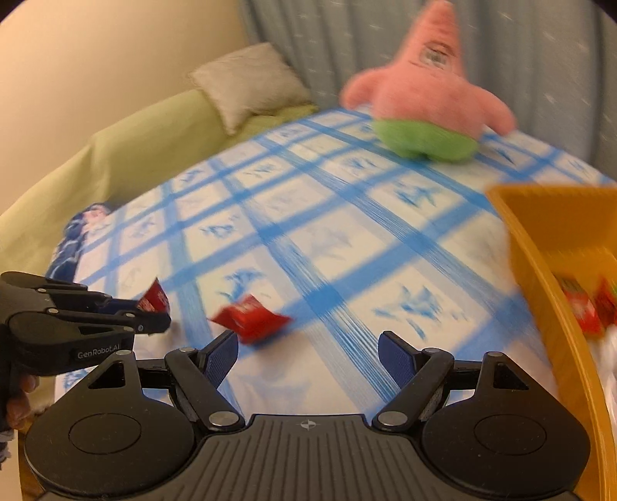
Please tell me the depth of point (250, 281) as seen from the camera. 27.5cm
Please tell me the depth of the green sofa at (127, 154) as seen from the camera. 102.9cm
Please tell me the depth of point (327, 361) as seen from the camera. 19.9cm
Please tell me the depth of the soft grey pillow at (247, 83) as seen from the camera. 103.9cm
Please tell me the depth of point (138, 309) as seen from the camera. 19.7cm
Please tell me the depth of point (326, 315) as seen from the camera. 22.9cm
